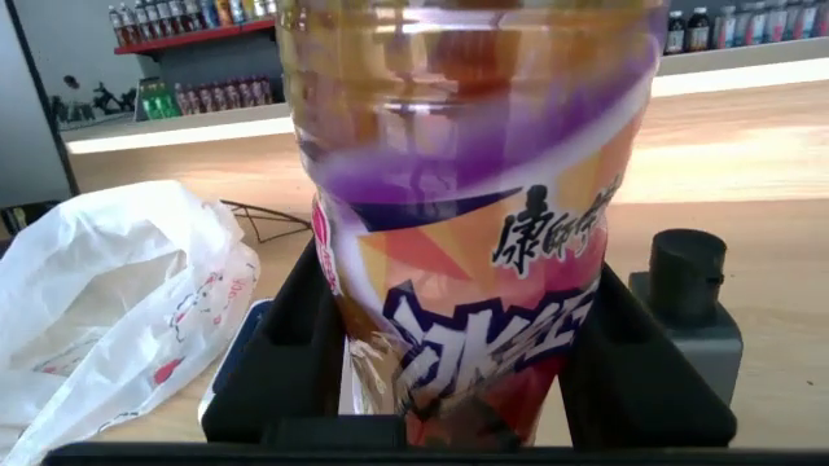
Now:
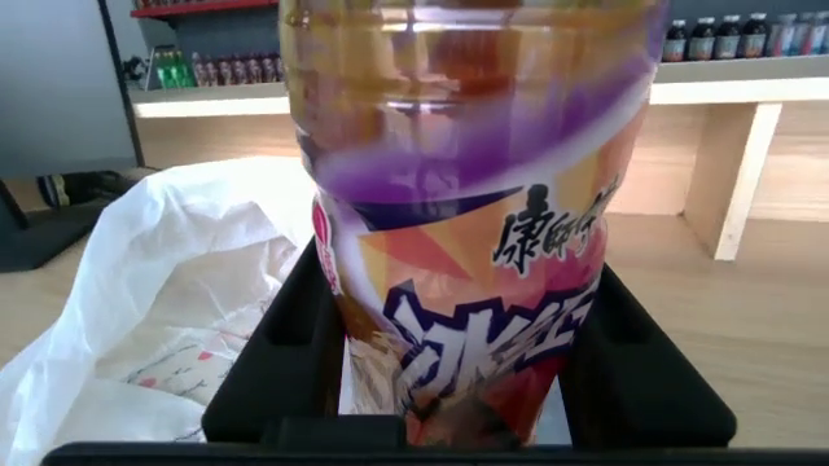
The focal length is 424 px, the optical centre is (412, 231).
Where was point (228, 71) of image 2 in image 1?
[208, 98]
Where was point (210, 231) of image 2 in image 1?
[126, 247]
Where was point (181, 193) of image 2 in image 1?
[91, 216]
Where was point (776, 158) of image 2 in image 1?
hidden
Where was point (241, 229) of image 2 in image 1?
[150, 245]
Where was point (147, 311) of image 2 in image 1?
[61, 315]
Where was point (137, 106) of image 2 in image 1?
[73, 145]
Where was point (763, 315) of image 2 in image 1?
hidden
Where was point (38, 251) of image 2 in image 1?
out of view
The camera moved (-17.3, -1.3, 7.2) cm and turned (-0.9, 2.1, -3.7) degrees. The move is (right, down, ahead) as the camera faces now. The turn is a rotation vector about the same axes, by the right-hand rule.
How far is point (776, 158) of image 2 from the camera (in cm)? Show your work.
Match in image 1: hidden, so can't triangulate
Depth ≈ 46.3 cm
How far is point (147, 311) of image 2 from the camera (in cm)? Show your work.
Match in image 1: (61, 315)
Lens distortion: small
With the camera's turn undone = (61, 315) rotated by (0.9, -2.1, 3.7) degrees = (30, 287)
Shift in x = 30 - 147 = -117 px
Pixels from centre = 30 - 412 = -382 px
Depth = (focal length · move right - pixels from centre · move ahead) / shift = (424 · (-17.3) - (-382) · 7.2) / (-117) = (-7335.2 - (-2750.4)) / (-117) = -4584.8 / (-117) = 39.2 cm
